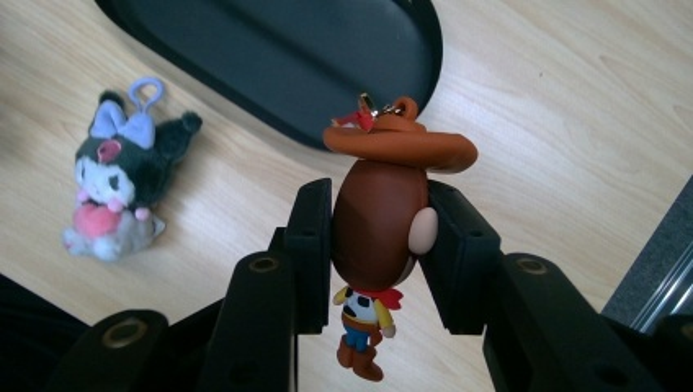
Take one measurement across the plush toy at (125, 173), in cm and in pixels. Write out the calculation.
Actual size: about 14.6 cm
Endpoints: (96, 257), (159, 80)
Size in the image = sqrt((159 - 96)^2 + (257 - 80)^2) = 188 px
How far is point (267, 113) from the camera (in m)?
0.296
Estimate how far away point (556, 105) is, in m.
0.297
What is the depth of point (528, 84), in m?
0.296
